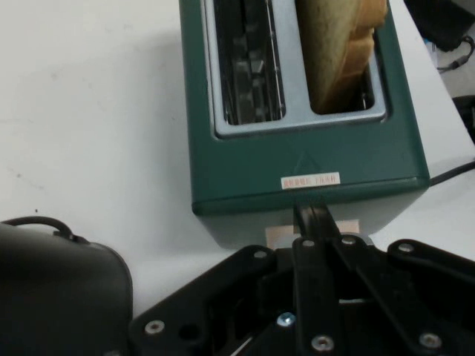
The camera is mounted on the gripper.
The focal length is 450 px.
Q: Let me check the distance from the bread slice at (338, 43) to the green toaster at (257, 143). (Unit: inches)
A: 2.8 inches.
